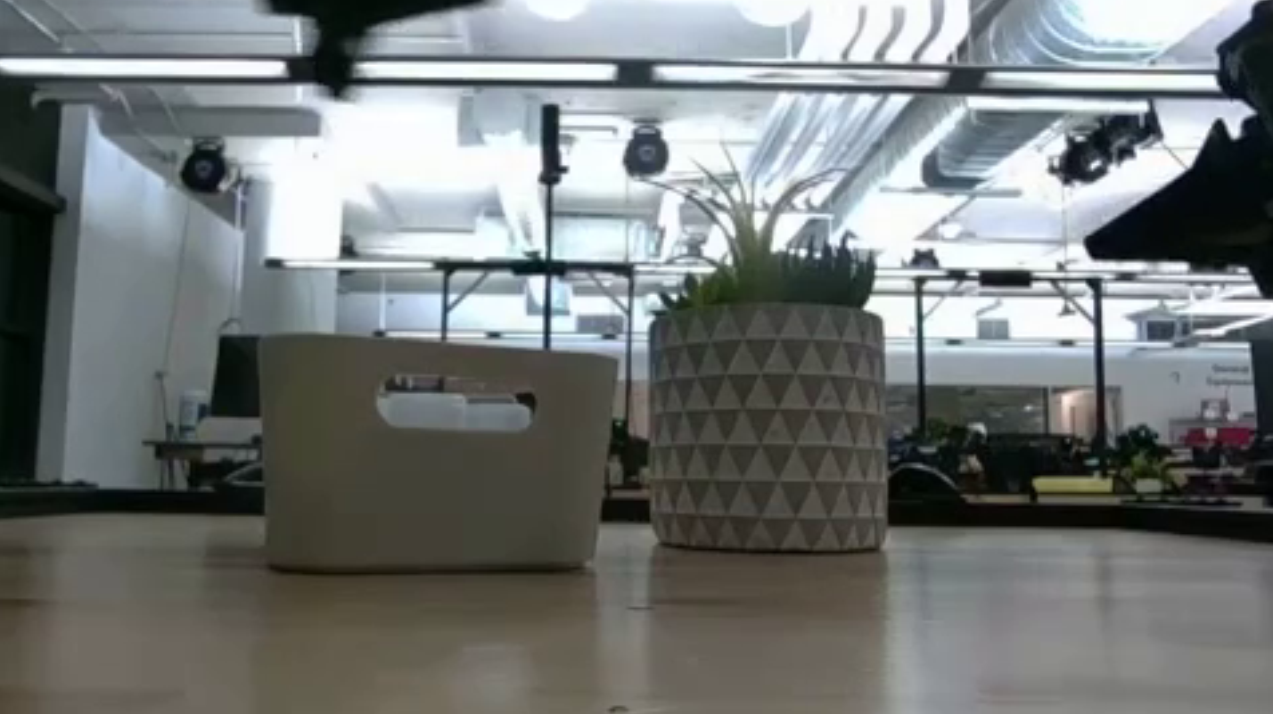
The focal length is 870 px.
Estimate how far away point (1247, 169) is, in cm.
40.4
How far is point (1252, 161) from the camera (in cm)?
40.5
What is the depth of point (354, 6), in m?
0.402
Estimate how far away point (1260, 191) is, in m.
0.401
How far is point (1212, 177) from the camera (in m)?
0.429
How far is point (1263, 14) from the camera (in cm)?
40.9
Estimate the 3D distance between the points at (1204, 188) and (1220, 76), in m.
0.079
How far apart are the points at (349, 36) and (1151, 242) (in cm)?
41.1
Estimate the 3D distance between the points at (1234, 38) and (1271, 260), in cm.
13.6
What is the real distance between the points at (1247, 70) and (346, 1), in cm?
39.2
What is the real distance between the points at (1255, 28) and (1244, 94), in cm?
4.6
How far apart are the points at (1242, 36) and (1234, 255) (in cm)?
10.7
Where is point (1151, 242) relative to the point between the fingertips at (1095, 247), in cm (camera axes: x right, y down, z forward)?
1.4, 0.2, -2.5
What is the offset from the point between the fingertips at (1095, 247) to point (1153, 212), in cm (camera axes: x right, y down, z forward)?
1.6, -1.4, -2.5
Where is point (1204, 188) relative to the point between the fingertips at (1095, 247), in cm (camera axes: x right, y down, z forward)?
3.3, -2.3, -3.6
